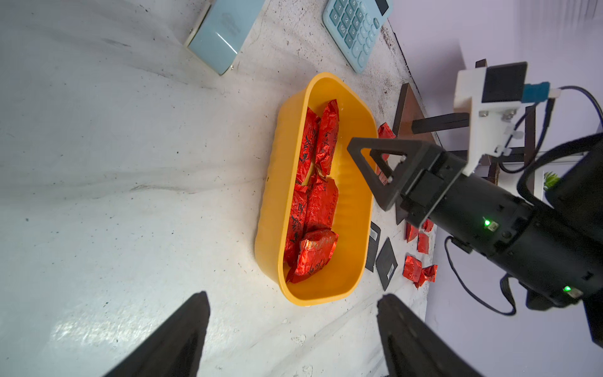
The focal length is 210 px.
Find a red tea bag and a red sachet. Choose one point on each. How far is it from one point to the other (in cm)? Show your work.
Red tea bag: at (311, 127), depth ≈ 28.0 cm
Red sachet: at (319, 241), depth ≈ 26.0 cm
Offset across the image ≈ 13.6 cm
Depth offset = 28.0 - 26.0 = 2.0 cm
Straight-line distance = √(offset across the image² + depth offset²) = √(13.6² + 2.0²) = 13.7 cm
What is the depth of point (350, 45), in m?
0.36
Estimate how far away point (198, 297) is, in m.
0.09
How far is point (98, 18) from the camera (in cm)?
15.9
